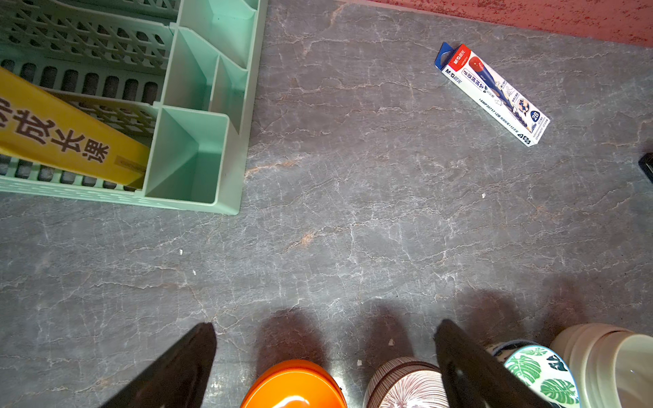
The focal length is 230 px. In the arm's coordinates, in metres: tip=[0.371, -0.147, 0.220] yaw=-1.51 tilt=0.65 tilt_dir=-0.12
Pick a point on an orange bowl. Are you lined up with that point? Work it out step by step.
Orange bowl: pixel (296, 384)
Spot straight below the gripper: (303, 271)
Gap right in the picture ≈ -0.008 m
Gap up in the picture ≈ -0.102 m
Picture right, in the arm's axes = (cos(yaw), sin(yaw)) = (cos(-1.51), sin(-1.51)) = (0.061, -0.998)
Picture up, in the arm's axes = (-sin(yaw), cos(yaw)) = (0.998, 0.061)
Move = gap right * picture right + gap up * picture up = -0.008 * (0.061, -0.998) + (-0.102) * (0.998, 0.061) = (-0.102, 0.002) m
New position = tip + move = (0.371, -0.147) + (-0.102, 0.002) = (0.269, -0.145) m
Distance to move = sqrt((-0.102)^2 + 0.002^2) = 0.102 m
Lined up (within 0.02 m)? 0.102 >= 0.02, so no
